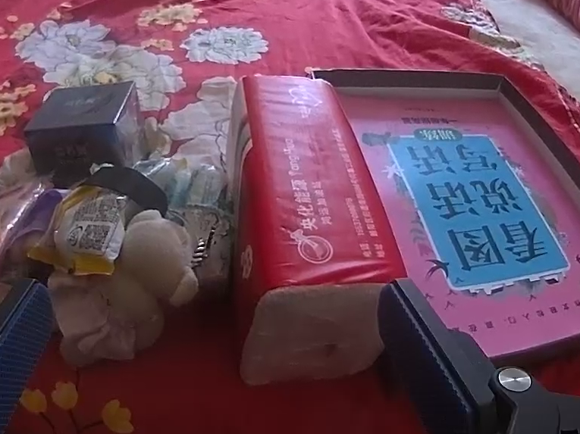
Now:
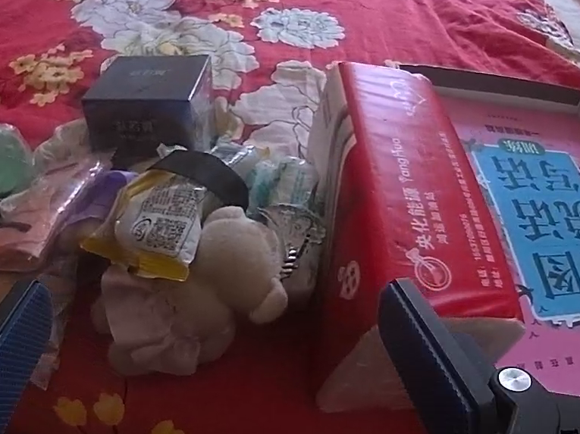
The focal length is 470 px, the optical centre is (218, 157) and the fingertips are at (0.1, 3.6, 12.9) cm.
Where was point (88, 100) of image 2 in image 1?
[29, 131]
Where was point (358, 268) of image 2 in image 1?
[251, 251]
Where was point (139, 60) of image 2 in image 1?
[74, 90]
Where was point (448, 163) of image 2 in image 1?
[338, 155]
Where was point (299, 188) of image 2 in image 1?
[209, 191]
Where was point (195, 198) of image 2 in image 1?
[117, 205]
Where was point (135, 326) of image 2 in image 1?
[78, 320]
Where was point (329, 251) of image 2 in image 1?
[236, 242]
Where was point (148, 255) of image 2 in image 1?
[81, 256]
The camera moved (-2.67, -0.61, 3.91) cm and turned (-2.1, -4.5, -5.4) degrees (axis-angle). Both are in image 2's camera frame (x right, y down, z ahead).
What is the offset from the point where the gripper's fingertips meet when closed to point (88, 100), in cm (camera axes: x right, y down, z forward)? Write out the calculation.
In image 1: (29, 131)
Lens distortion: too large to triangulate
Estimated depth ≈ 30.0 cm
Right of the camera ≈ -8.6 cm
Down from the camera ≈ -3.7 cm
From the fingertips = (right, down, depth) − fingertips = (-8.6, -3.7, 30.0) − (0.1, 3.6, 12.9) = (-8.7, -7.3, 17.1) cm
Between the fingers? no
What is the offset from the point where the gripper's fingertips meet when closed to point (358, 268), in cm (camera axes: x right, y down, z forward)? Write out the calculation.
In image 1: (251, 251)
Lens distortion: too large to triangulate
Estimated depth ≈ 17.6 cm
Right of the camera ≈ 5.5 cm
Down from the camera ≈ 4.4 cm
From the fingertips = (right, down, depth) − fingertips = (5.5, 4.4, 17.6) − (0.1, 3.6, 12.9) = (5.4, 0.8, 4.7) cm
Between the fingers? no
